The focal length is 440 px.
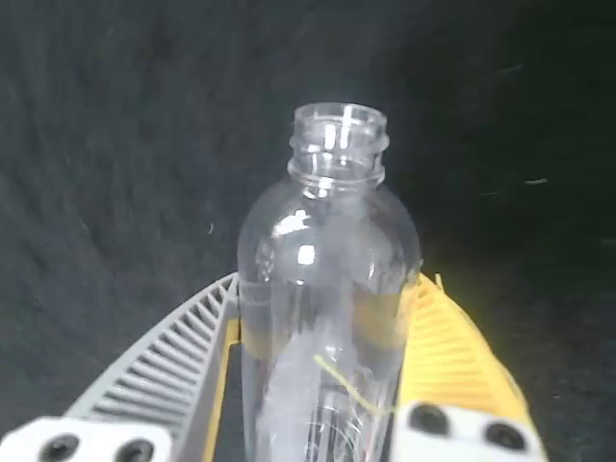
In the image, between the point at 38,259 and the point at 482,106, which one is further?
the point at 38,259

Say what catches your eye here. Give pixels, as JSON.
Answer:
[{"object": "bare-necked bottle", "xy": [333, 241]}]

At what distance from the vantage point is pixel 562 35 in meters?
0.119

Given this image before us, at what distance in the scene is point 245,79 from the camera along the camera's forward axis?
136 millimetres

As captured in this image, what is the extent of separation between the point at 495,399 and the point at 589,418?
9.8 centimetres

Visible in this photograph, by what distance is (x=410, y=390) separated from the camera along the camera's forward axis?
88 millimetres

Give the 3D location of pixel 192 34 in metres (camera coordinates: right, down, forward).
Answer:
(-0.032, -0.059, 0.135)

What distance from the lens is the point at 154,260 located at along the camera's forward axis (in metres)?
0.160

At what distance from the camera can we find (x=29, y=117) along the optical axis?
15.2 cm

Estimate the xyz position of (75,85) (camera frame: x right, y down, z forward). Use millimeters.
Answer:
(-73, -46, 145)

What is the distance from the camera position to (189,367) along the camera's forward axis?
0.306ft

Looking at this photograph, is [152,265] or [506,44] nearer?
[506,44]

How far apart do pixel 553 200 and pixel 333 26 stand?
83mm

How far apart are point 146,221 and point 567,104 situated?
0.137 meters

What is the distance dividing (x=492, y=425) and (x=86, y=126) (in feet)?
0.476

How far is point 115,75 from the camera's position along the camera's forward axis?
0.142 meters

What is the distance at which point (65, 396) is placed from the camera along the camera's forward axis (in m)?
0.188
